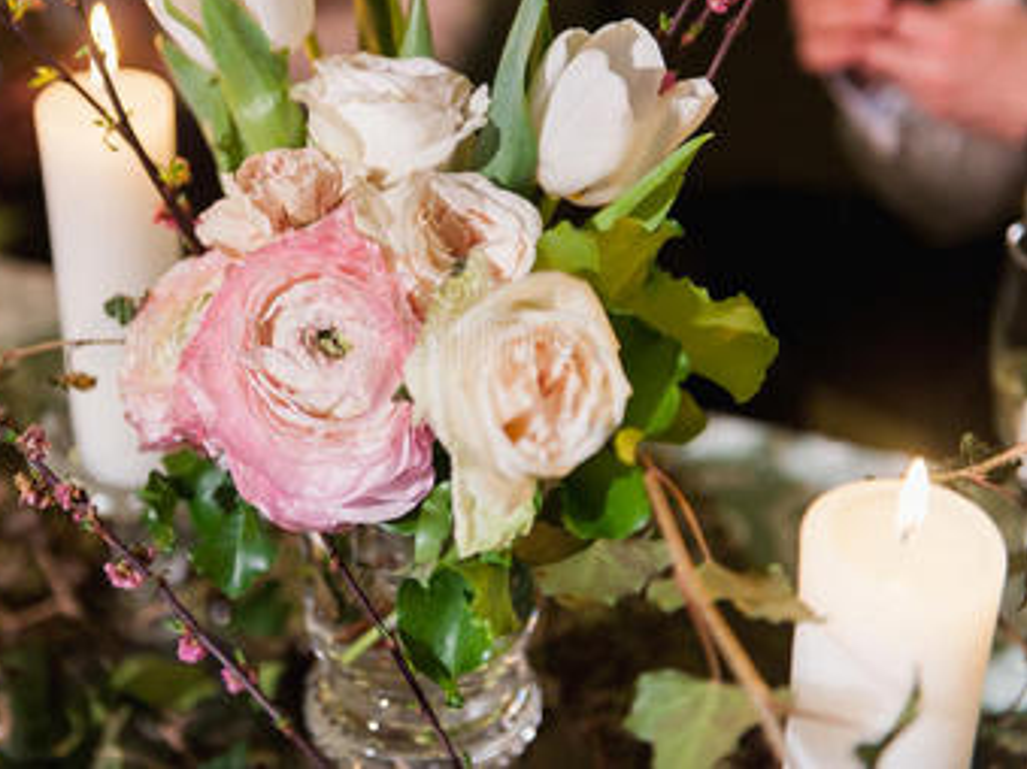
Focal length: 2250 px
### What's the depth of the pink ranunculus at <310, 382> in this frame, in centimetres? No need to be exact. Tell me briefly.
The pink ranunculus at <310, 382> appears at a camera distance of 64 cm.

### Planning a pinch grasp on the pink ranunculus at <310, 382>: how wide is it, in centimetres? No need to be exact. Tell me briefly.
From the image, the width of the pink ranunculus at <310, 382> is estimated at 9 cm.

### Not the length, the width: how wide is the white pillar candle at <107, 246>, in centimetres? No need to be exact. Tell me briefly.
Edge to edge, the white pillar candle at <107, 246> spans 5 cm.

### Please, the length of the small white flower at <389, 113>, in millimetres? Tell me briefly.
The estimated length of the small white flower at <389, 113> is 56 mm.

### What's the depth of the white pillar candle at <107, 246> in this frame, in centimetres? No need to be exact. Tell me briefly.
Along the camera's viewing axis, the white pillar candle at <107, 246> is 82 cm out.

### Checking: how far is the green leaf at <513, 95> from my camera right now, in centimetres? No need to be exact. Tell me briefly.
The green leaf at <513, 95> has a depth from the camera of 67 cm.

